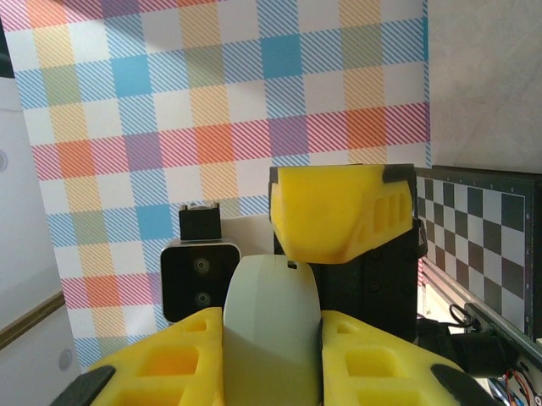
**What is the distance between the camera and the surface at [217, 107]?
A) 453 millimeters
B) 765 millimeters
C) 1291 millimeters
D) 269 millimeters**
B

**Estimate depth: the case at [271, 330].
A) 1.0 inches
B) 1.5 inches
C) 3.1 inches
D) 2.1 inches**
C

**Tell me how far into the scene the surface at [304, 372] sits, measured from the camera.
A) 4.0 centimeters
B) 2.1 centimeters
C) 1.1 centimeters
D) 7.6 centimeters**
D

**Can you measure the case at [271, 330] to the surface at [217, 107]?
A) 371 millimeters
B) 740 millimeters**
B

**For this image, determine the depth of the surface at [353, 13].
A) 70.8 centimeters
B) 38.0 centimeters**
A

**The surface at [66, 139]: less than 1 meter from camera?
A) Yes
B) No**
A

